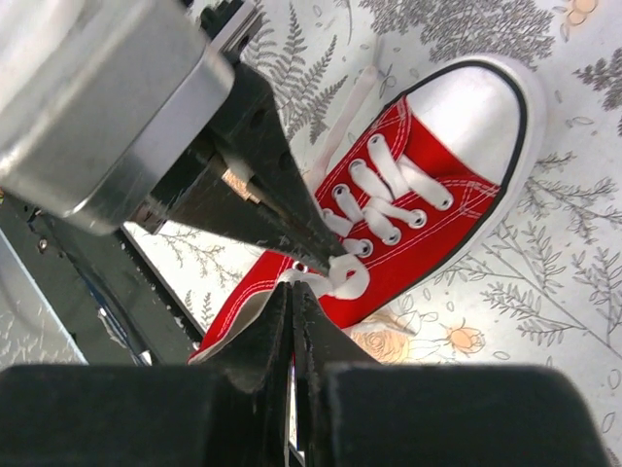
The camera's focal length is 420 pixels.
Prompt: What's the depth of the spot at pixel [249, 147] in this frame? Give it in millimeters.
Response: 137 mm

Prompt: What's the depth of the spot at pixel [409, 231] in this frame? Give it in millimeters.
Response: 224 mm

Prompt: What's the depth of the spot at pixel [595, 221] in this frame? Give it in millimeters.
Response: 228 mm

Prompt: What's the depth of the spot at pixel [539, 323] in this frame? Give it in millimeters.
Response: 241 mm

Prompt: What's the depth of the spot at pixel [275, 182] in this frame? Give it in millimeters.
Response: 158 mm

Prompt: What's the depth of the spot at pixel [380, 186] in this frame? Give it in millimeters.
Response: 223 mm

